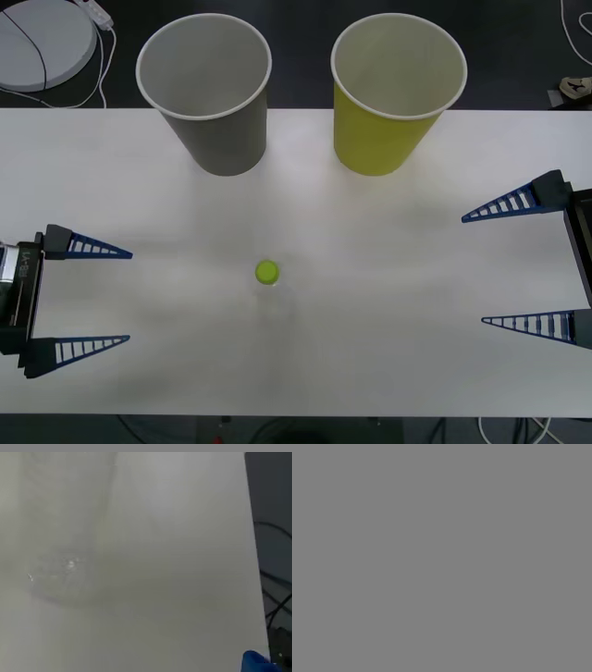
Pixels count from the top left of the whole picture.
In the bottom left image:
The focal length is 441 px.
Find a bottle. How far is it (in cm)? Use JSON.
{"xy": [68, 494], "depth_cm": 28.9}
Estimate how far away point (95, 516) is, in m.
0.321
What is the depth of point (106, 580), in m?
0.412
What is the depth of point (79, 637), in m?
0.371
